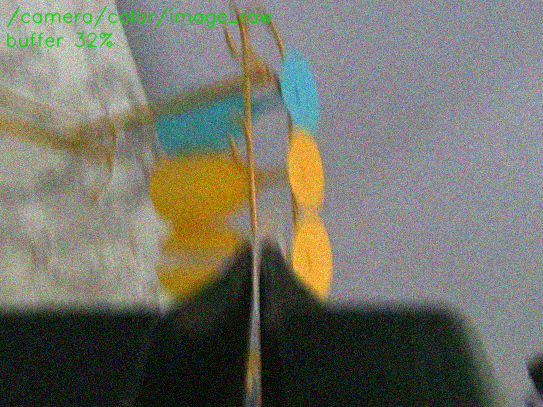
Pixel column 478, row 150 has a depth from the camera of 494 mm.
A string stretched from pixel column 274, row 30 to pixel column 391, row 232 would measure 410 mm.
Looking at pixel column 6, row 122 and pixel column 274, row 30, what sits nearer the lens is pixel column 274, row 30.
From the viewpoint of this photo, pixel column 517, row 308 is 555 mm away.
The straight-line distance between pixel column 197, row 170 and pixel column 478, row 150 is 418 mm.
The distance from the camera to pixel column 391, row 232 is 586 mm.
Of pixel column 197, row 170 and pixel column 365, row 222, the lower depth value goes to pixel column 197, row 170.
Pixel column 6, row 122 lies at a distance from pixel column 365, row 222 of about 525 mm.
